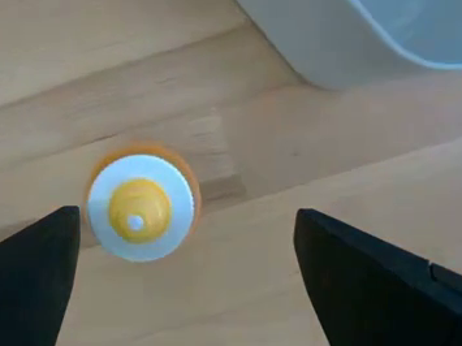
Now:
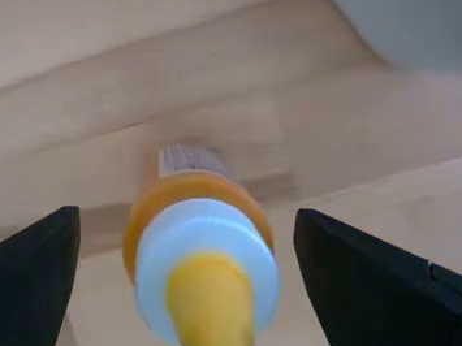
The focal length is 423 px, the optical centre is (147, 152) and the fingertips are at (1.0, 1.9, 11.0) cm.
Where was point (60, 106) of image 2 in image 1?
[44, 122]
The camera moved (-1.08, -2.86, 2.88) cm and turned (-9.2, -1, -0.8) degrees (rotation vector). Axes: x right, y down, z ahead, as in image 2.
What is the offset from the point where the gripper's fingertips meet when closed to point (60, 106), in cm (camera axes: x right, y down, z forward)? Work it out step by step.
Same point in image 1: (44, 122)
Lens distortion: small
With the camera's turn undone = (44, 122) rotated by (9.2, 1, 0.8) degrees = (50, 51)
Parallax in y = 51 − 106 = -55 px
Pixels from centre = 51 − 152 = -101 px
Depth = (focal length × move down − pixels from centre × move ahead) / parallax = (423 × (-2.86) − (-101) × 2.88) / (-55) = (-1209.78 − (-290.88)) / (-55) = -918.9 / (-55) = 16.7 cm
Right of the camera = (x − centre x) × depth / focal length = (60 − 147) × 16.7 / 423 = -3.4 cm
Down from the camera = (y − centre y) × depth / focal length = (106 − 152) × 16.7 / 423 = -1.8 cm
From the fingertips = (right, down, depth) − fingertips = (-3.4, -1.8, 16.7) − (1.0, 1.9, 11.0) = (-4.4, -3.7, 5.7) cm
Would closing now pinch that exact spot? no
